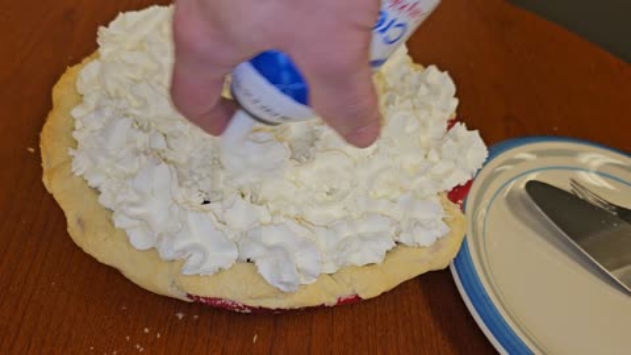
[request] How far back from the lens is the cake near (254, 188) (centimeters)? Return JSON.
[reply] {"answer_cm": 64.5}
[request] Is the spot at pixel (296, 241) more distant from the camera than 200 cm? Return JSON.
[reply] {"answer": false}
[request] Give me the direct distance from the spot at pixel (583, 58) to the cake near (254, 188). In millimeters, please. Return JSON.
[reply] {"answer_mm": 342}
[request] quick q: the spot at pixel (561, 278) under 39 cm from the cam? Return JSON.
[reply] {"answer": false}
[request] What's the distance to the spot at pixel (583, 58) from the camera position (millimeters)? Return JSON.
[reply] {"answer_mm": 869}
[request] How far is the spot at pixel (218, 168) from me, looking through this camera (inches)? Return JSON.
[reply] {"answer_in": 25.4}
